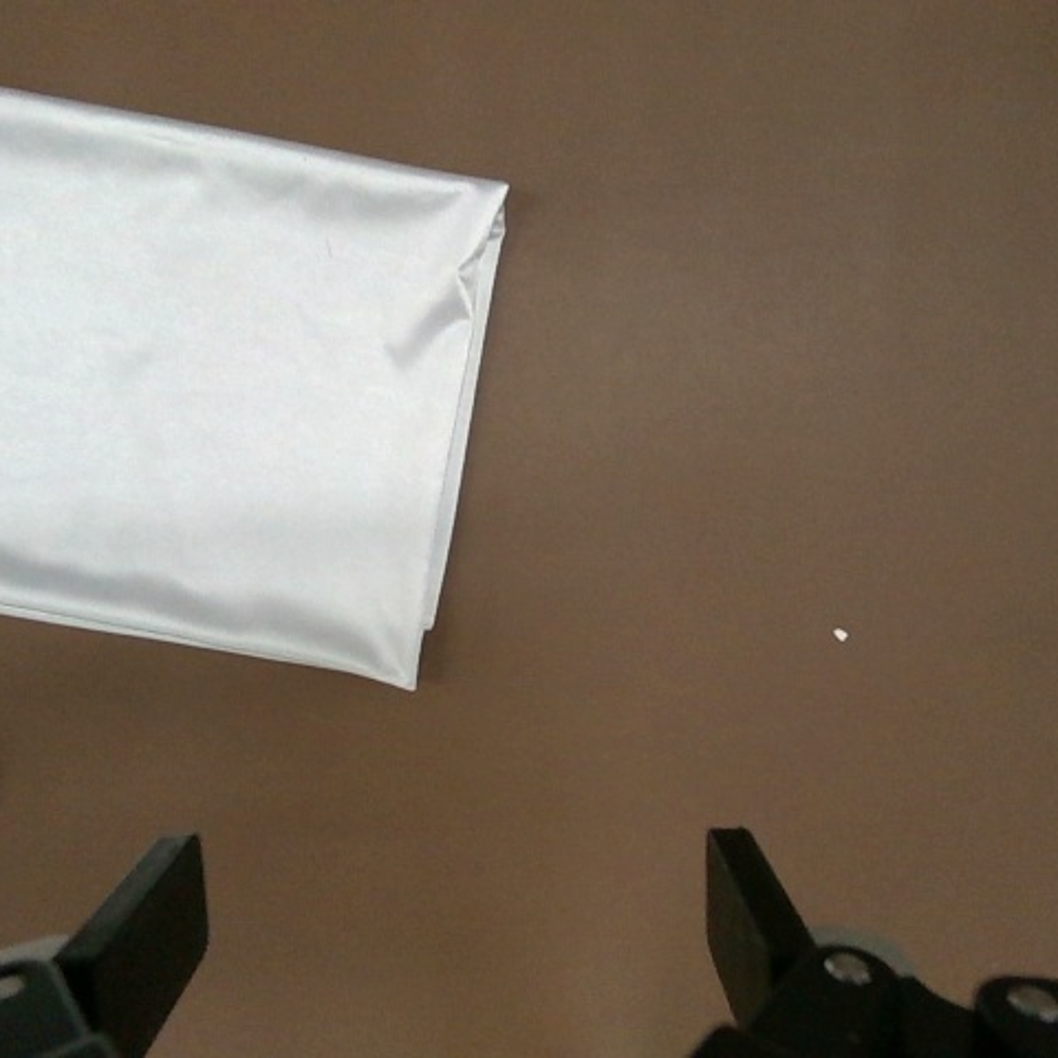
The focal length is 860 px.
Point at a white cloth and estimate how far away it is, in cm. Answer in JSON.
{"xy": [139, 369], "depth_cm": 58.1}
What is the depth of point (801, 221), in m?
0.575
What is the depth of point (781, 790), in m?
0.627
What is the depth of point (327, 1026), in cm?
64.6
